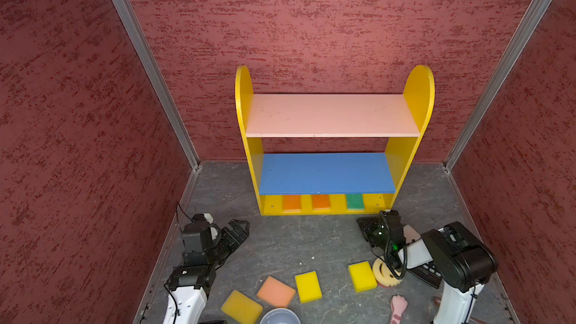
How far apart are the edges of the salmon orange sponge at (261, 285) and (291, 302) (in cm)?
11.0
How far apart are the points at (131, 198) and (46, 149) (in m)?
0.29
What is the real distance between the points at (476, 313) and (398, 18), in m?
0.94
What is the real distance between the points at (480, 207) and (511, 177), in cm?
20.0
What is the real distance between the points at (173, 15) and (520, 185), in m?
1.21
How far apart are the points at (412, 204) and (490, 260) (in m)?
0.58
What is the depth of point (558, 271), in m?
0.73
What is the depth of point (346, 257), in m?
0.94
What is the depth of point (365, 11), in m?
0.79
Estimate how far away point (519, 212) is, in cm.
85.8
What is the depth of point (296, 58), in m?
0.89
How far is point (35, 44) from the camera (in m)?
0.55
